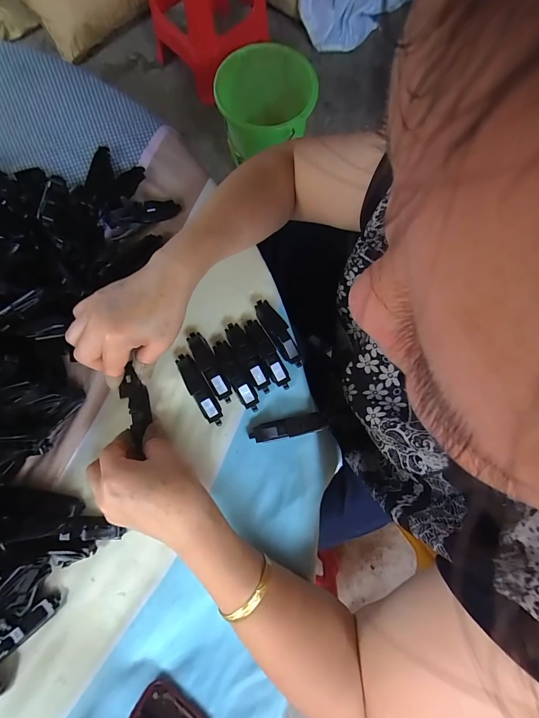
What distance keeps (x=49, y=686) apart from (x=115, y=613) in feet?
0.264

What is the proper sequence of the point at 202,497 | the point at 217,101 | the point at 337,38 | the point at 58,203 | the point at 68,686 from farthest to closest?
the point at 337,38 → the point at 217,101 → the point at 58,203 → the point at 68,686 → the point at 202,497

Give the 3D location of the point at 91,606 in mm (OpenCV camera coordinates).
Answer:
(-165, 230, 297)

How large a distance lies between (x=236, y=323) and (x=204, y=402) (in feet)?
0.297

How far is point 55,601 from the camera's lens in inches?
11.63

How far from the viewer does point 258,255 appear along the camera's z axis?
367 millimetres

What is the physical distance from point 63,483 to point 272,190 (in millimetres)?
370

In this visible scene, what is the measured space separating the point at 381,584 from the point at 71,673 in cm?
107.2

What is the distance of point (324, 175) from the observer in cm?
33.9

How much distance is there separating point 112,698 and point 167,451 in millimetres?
223

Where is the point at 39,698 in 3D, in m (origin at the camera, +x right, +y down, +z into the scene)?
(-0.204, 0.302, 0.283)

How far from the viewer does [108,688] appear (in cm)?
28.3

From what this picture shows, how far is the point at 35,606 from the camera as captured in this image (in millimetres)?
289

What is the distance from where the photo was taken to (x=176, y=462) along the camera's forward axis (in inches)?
10.74

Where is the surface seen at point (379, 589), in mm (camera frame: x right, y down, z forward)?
(374, 782, 1081)

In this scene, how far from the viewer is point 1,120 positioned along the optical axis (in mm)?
463

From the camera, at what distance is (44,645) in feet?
0.957

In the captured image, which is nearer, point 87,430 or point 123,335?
point 123,335

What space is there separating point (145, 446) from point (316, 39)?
2.002 meters

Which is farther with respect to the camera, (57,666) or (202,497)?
(57,666)

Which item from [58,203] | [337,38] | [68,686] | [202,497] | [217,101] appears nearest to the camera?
[202,497]

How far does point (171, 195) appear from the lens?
0.382 metres

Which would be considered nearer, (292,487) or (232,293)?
(292,487)
